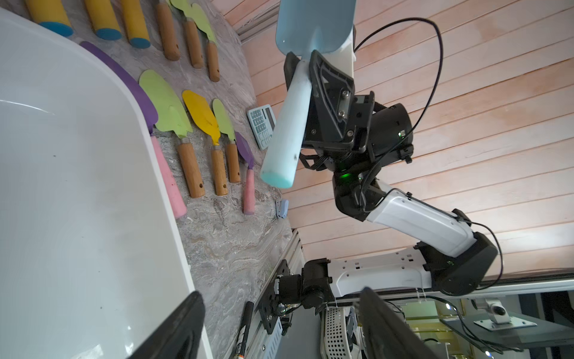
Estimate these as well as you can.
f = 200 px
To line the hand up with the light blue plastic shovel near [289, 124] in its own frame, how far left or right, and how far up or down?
right: 5 mm, up: 57 mm
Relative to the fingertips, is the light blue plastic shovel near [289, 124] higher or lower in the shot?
higher
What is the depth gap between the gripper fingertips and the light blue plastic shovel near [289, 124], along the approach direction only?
~94 mm
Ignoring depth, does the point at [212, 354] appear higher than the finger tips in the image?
no
